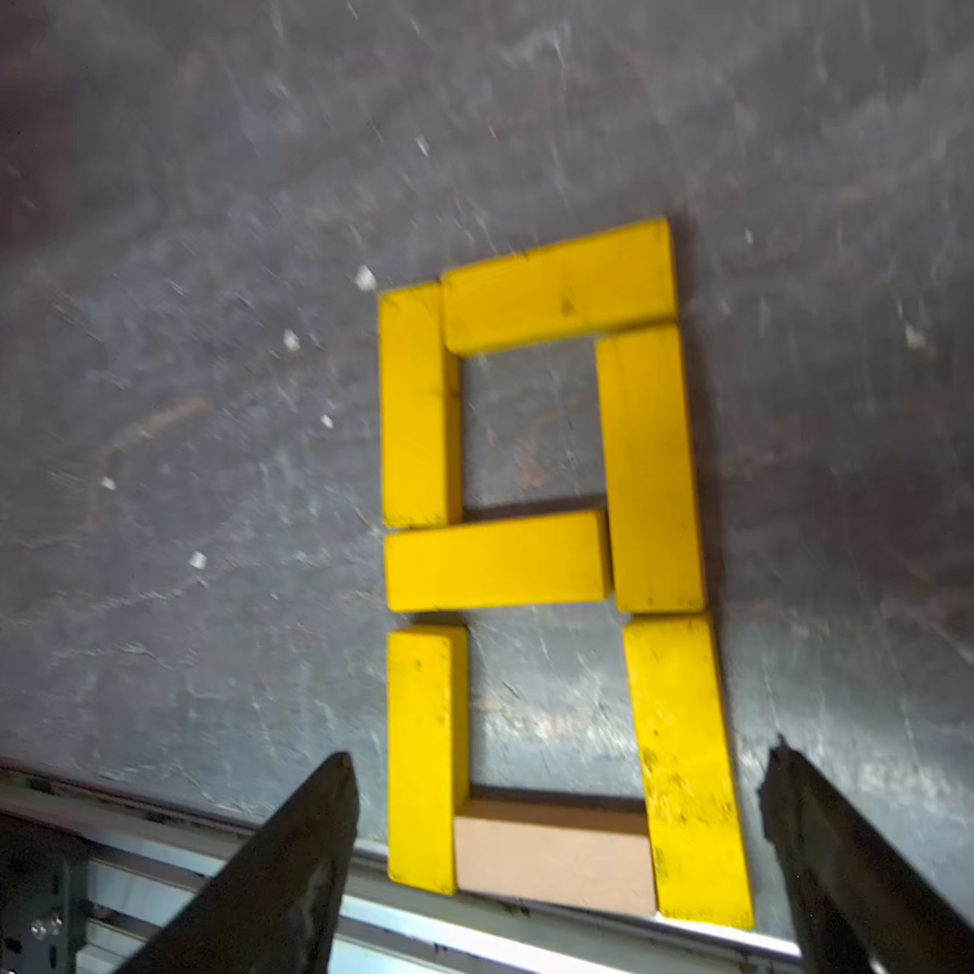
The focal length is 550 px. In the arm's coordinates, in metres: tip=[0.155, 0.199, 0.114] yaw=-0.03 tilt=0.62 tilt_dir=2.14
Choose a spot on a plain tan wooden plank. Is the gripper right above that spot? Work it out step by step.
Plain tan wooden plank: at (552, 854)
Where the gripper would land: (666, 647)
Offset right in the image: about -0.041 m
Offset up in the image: about -0.072 m
Image right, in the arm's axes = (cos(yaw), sin(yaw)) = (cos(-0.03), sin(-0.03)) = (1.000, -0.030)
Image up, in the arm's axes = (-sin(yaw), cos(yaw)) = (0.030, 1.000)
Move = offset right * image right + offset up * image up = -0.041 * (1.000, -0.030) + (-0.072) * (0.030, 1.000) = (-0.043, -0.071) m
Goal = tip + move = (0.155, 0.199) + (-0.043, -0.071) = (0.112, 0.128) m
Distance to move = sqrt((-0.043)^2 + (-0.071)^2) = 0.083 m
Lined up (within 0.02 m)? 0.083 >= 0.02, so no
